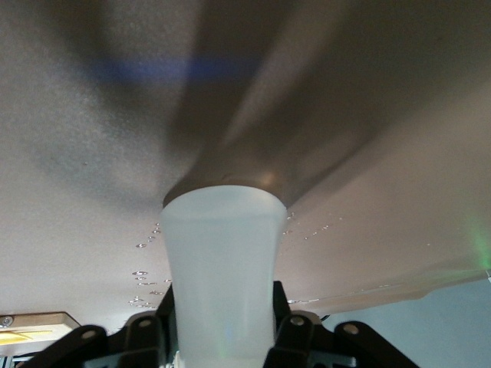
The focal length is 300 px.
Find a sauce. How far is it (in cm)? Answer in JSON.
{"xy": [222, 261], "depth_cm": 12.4}
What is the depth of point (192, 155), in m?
0.117
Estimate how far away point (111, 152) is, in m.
0.110
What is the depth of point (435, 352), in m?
1.276
